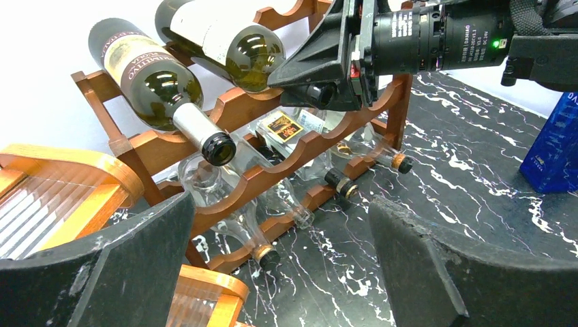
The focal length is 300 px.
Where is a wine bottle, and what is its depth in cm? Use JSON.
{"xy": [159, 85], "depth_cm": 28.8}
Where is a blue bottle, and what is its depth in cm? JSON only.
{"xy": [549, 168], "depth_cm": 44.1}
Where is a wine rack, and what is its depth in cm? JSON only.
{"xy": [155, 149], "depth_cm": 26.4}
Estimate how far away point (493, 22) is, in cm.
22.8
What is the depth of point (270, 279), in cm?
42.4
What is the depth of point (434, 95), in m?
0.69
